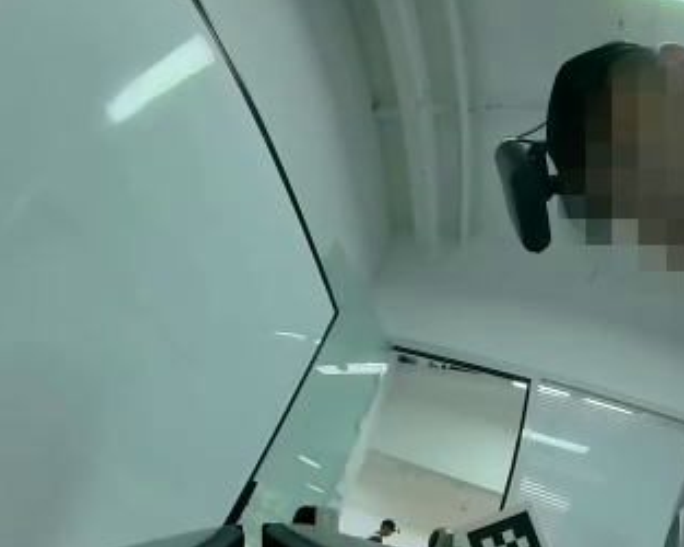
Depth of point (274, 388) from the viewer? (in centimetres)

~76.9 centimetres

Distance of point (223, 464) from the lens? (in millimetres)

~604 millimetres

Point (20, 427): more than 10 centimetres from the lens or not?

yes

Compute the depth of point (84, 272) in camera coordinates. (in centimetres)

~34.8 centimetres

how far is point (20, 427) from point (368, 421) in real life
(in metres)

~1.943 metres

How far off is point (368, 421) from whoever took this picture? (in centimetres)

~195.0 centimetres

